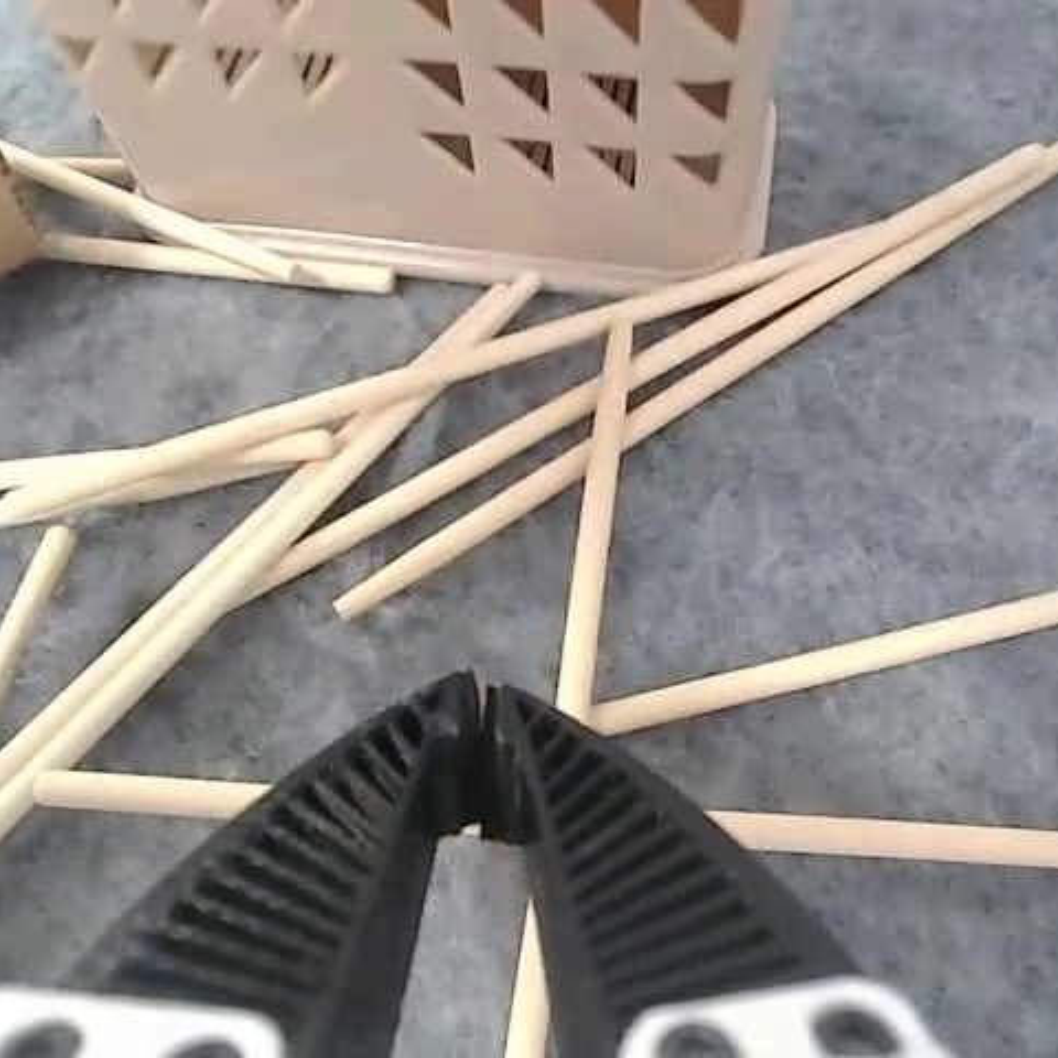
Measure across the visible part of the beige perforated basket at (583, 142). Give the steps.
True size: about 13.3 cm
Opposite edges: (120, 145), (772, 145)
Apparent size = 772 - 120 = 652 px
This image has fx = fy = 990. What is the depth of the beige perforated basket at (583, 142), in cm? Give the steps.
Distance from the camera = focal length * true size / apparent size = 990 * 13.3 / 652 = 20.2 cm
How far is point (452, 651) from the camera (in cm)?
18.1
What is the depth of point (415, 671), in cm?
18.0
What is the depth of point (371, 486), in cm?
20.0
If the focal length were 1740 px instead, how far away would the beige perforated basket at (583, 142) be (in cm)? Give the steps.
Distance from the camera = focal length * true size / apparent size = 1740 * 13.3 / 652 = 35.5 cm
